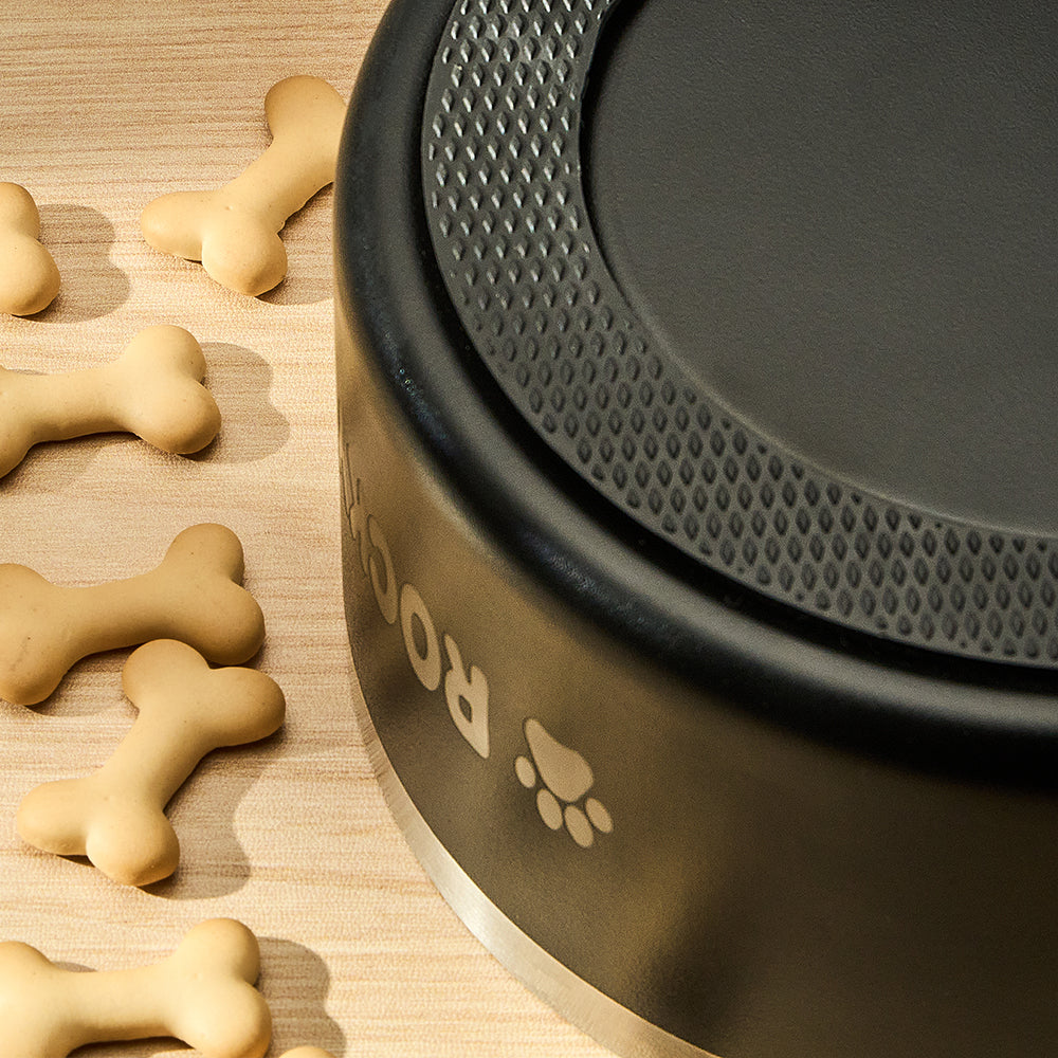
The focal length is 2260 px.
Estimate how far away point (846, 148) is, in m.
0.283
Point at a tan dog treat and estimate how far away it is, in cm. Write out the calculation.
Pixel: (151, 762)
Opposite edges: (69, 855), (234, 669)
Span in the image = √((234 − 69)² + (855 − 669)²) = 249 px
Real span ≈ 3.5 cm
Depth = focal length × real span ÷ span in the image = 2260 × 3.5 ÷ 249 = 31.8 cm
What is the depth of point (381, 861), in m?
0.322
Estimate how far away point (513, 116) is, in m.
0.281
